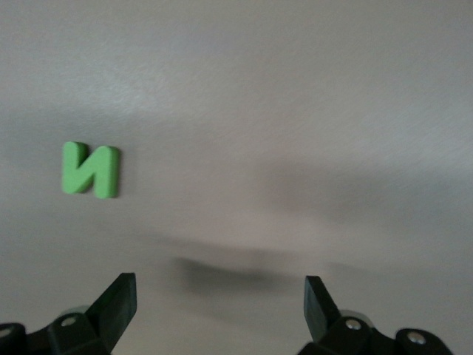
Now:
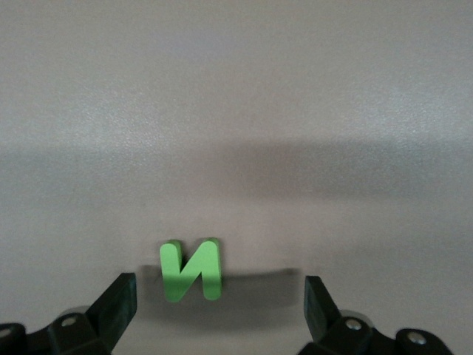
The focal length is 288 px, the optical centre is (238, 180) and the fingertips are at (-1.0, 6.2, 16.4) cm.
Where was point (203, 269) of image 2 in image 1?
[97, 169]
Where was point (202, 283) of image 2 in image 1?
[94, 181]
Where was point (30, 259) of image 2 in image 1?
out of view
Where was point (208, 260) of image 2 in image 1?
[101, 162]
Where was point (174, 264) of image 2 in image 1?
[73, 160]
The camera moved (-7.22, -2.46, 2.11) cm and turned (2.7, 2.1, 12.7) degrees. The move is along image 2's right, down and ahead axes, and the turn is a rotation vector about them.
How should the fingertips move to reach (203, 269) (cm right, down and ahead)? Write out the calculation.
Same point in image 1: (97, 169)
Lens distortion: small
Corrected for the turn = (97, 169) rotated by (-2.7, -2.1, -12.7) degrees = (86, 215)
Parallax in x = 86 - 203 = -117 px
Pixels from centre = 86 - 238 = -152 px
Depth = (focal length * move right - pixels from centre * move ahead) / parallax = (288 * (-7.22) - (-152) * 2.11) / (-117) = (-2079.36 - (-320.72)) / (-117) = -1758.64 / (-117) = 15.0 cm
Right of the camera = (x - centre x) * depth / focal length = (203 - 238) * 15.0 / 288 = -1.8 cm
Down from the camera = (y - centre y) * depth / focal length = (269 - 180) * 15.0 / 288 = 4.6 cm
From the fingertips = (right, down, depth) - fingertips = (-1.8, 4.6, 15.0) - (-1.0, 6.2, 16.4) = (-0.8, -1.6, -1.4) cm
Between the fingers? maybe
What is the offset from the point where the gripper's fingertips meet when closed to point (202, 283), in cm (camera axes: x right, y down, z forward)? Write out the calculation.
Same point in image 1: (94, 181)
Lens distortion: small
Corrected for the turn = (94, 181) rotated by (-2.7, -2.1, -12.7) degrees = (85, 228)
Parallax in x = 85 - 202 = -117 px
Pixels from centre = 85 - 238 = -153 px
Depth = (focal length * move right - pixels from centre * move ahead) / parallax = (288 * (-7.22) - (-153) * 2.11) / (-117) = (-2079.36 - (-322.83)) / (-117) = -1756.53 / (-117) = 15.0 cm
Right of the camera = (x - centre x) * depth / focal length = (202 - 238) * 15.0 / 288 = -1.9 cm
Down from the camera = (y - centre y) * depth / focal length = (283 - 180) * 15.0 / 288 = 5.4 cm
From the fingertips = (right, down, depth) - fingertips = (-1.9, 5.4, 15.0) - (-1.0, 6.2, 16.4) = (-0.9, -0.8, -1.4) cm
Between the fingers? yes
